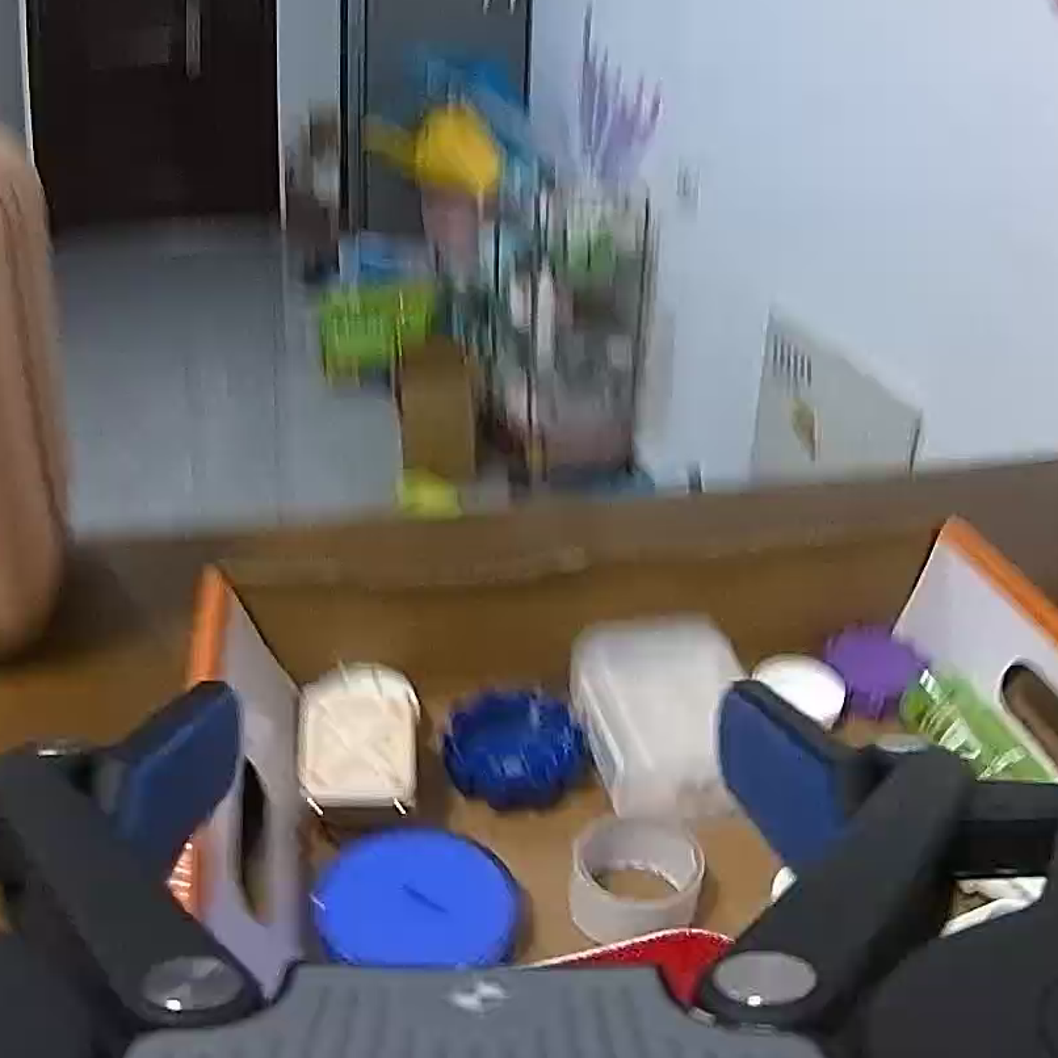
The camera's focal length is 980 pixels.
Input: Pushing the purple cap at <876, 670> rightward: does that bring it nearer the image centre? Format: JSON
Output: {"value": "no"}
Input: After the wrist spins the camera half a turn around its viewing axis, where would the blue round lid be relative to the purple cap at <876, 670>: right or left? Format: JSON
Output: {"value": "right"}
